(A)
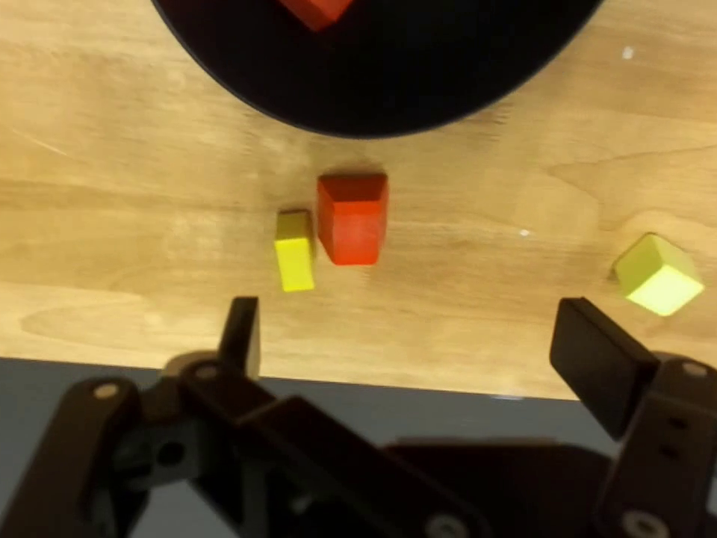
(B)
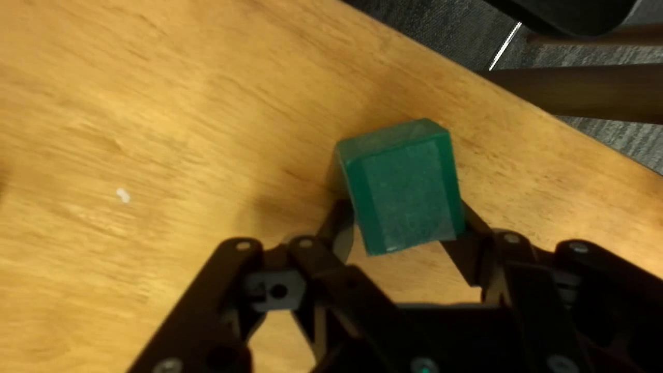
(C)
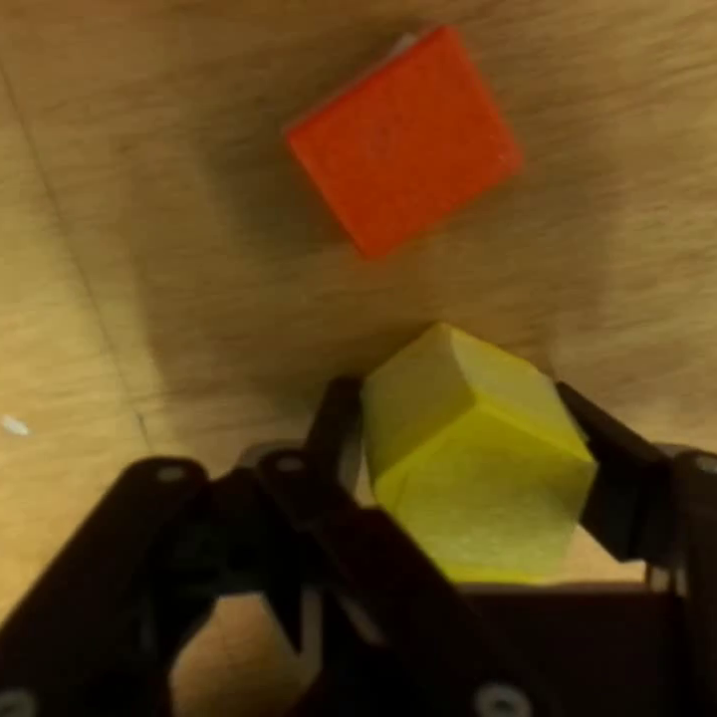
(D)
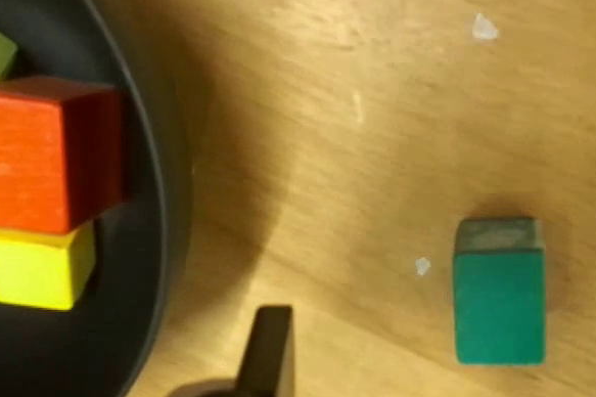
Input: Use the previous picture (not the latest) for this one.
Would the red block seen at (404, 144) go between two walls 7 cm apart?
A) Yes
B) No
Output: A) Yes
